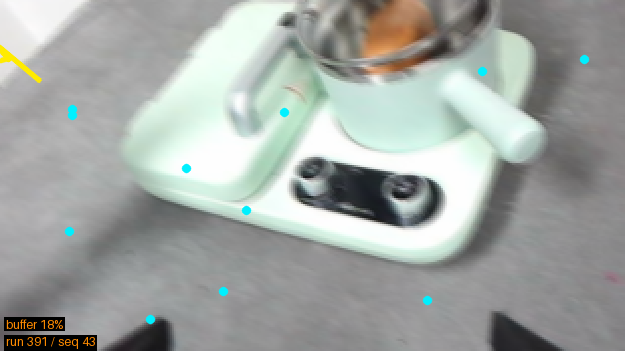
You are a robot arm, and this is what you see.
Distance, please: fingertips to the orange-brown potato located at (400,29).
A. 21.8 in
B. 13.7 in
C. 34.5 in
B
